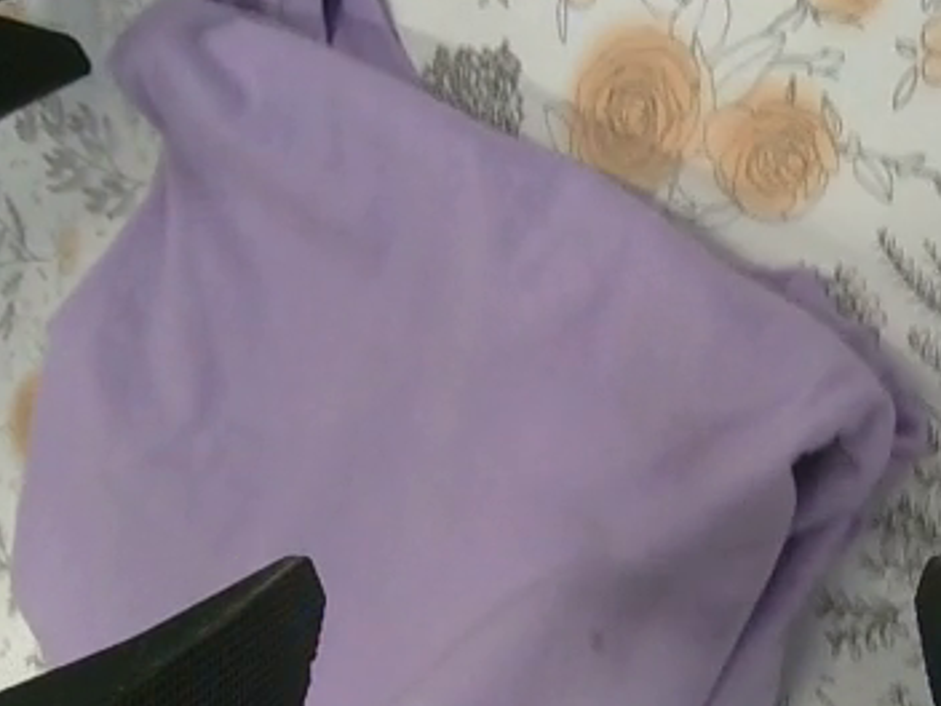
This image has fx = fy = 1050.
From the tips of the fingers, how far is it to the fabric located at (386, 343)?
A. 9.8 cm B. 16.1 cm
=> B.
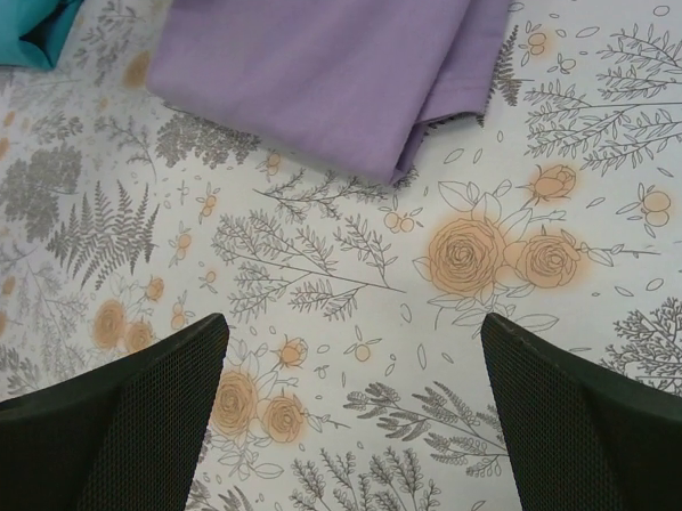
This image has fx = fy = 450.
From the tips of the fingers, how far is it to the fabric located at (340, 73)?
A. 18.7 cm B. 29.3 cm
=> A.
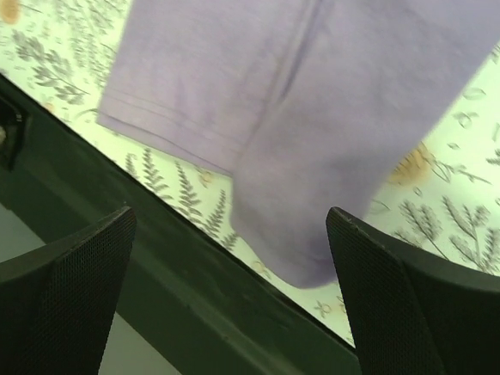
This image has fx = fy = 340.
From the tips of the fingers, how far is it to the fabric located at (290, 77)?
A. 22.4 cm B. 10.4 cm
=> B.
